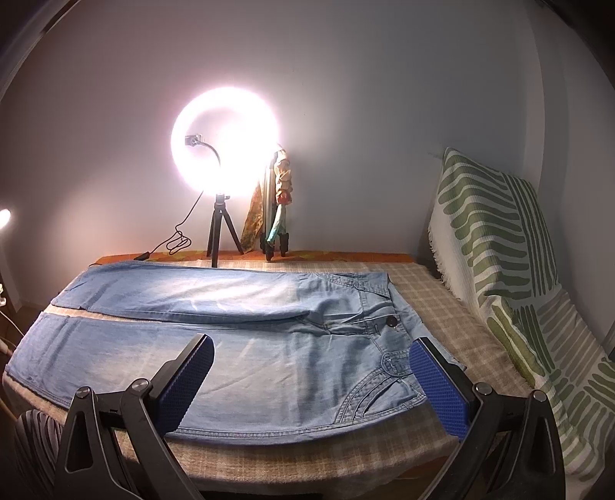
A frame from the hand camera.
Quick one: depth of the pants at x=238, y=345?

35 cm

Quick one: depth of the point at x=293, y=230?

71 cm

Quick one: depth of the point at x=433, y=193?

71 cm

